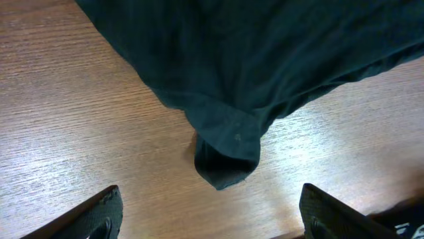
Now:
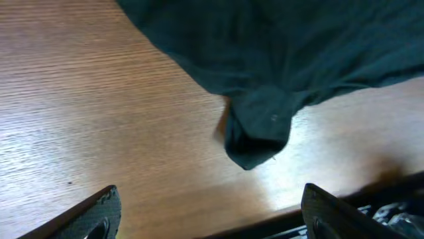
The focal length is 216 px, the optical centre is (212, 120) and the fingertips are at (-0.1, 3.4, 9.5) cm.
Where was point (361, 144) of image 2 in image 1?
[391, 157]
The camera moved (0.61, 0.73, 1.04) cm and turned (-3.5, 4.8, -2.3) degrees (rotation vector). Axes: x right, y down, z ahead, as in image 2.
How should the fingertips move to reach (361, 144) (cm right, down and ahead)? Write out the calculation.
Same point in image 1: (391, 157)
Lens distortion: small
Without the rotation = (391, 157) rotated by (3.5, -4.8, 2.3) degrees = (360, 148)
Parallax in y = 148 - 144 = 4 px, too small to triangulate
Depth by eye: about 26.9 cm
Right of the camera: about 18.8 cm
Down from the camera: about 3.1 cm
Offset = (right, down, depth) - fingertips = (18.8, 3.1, 26.9) - (-0.1, 3.4, 9.5) = (18.9, -0.3, 17.4) cm
Between the fingers? no
